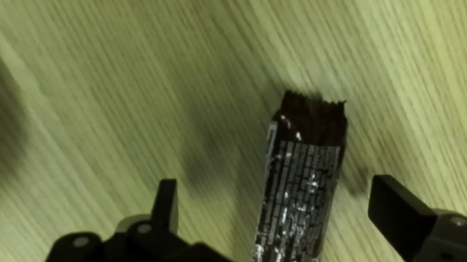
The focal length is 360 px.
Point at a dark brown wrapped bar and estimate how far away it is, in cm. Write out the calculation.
Location: (299, 194)
Edges: (265, 180), (335, 188)
Size in pixels = √((335 − 265)² + (188 − 180)²) = 70 px
Real size ≈ 2.9 cm
Depth = focal length × real size / size in pixels = 360 × 2.9 / 70 = 14.9 cm
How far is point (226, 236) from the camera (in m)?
0.181
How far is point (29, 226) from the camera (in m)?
0.181
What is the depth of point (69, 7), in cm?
14.9
